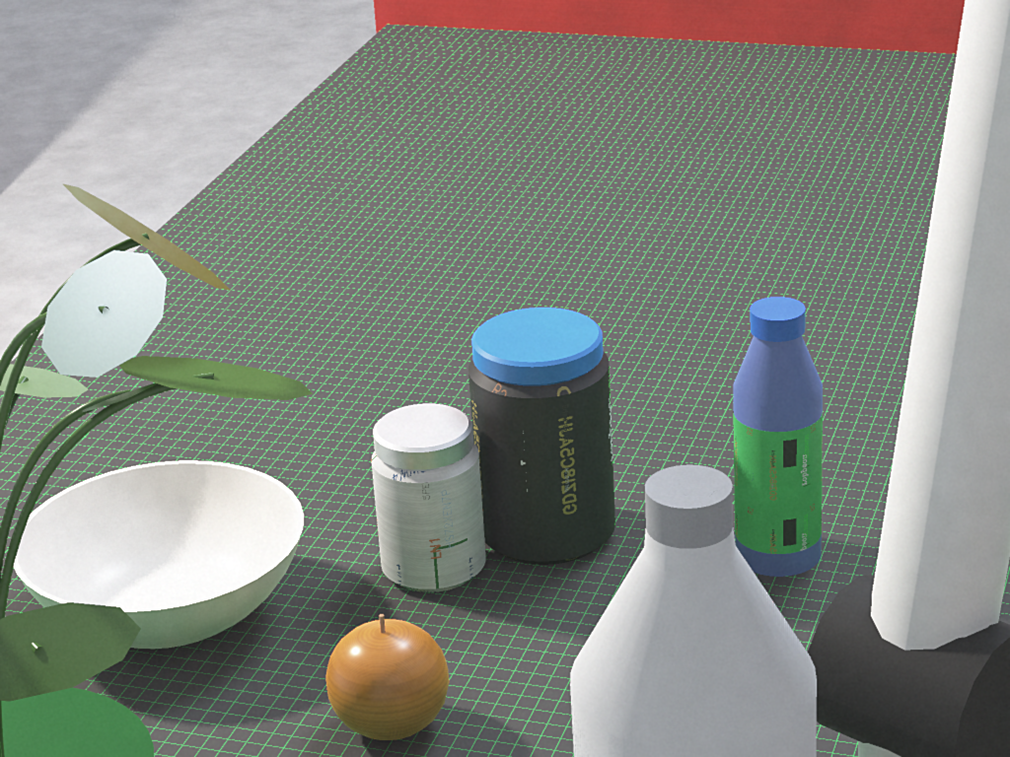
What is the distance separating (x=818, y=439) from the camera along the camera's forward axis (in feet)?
4.22

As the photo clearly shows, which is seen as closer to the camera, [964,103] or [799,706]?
[799,706]

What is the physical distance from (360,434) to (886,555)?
55.9cm

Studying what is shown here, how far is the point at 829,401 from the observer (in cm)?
149.9

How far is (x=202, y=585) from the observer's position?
133.2 cm

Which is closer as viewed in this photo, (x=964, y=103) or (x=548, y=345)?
(x=964, y=103)

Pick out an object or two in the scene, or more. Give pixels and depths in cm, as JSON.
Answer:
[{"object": "jar", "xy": [542, 435], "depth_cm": 129.3}, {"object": "bottle", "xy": [778, 445], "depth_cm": 127.5}]

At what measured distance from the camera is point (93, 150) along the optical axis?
3728 millimetres

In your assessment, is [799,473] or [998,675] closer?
[998,675]

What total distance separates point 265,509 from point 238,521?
0.02m

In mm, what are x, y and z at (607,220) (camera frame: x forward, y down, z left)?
(1784, -123, -79)

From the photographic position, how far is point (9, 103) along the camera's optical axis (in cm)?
395.3

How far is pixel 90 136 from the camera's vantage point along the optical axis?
149.04 inches

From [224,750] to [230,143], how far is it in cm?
260.9

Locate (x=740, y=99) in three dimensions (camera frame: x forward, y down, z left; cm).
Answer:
(200.5, -24.3, -20.5)

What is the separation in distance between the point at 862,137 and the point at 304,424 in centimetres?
62.8

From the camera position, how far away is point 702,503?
30.68 inches

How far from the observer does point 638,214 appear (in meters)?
1.79
